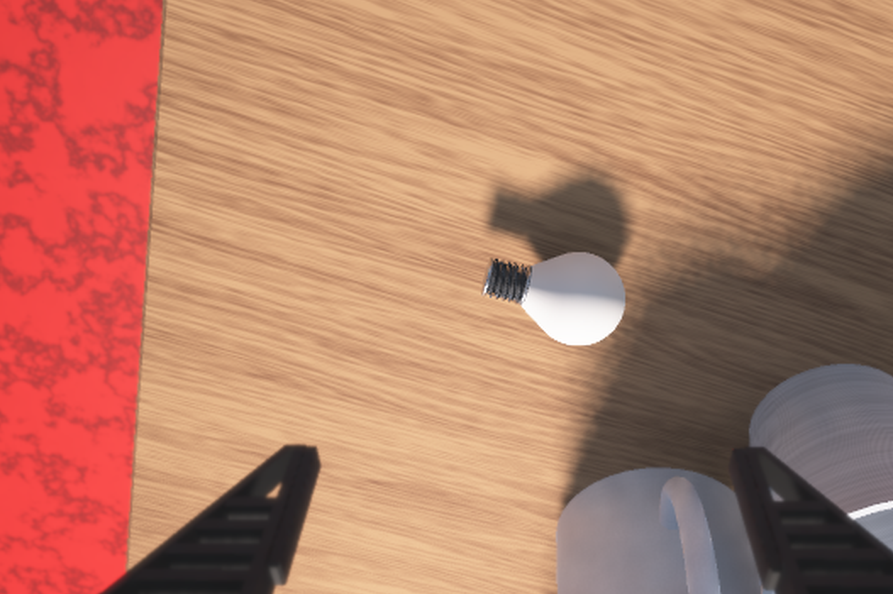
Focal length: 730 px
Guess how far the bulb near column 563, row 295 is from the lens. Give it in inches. 9.2
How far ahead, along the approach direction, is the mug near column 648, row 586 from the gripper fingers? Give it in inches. 3.3
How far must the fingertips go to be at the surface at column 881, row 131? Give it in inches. 7.1
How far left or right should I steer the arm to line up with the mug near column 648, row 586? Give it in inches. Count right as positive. +1.8
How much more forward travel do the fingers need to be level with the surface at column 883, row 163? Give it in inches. 5.6
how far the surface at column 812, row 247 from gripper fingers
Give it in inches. 7.1
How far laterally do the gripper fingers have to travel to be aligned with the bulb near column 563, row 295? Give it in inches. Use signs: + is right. +0.5
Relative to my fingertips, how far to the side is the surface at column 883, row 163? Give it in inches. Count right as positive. +4.6
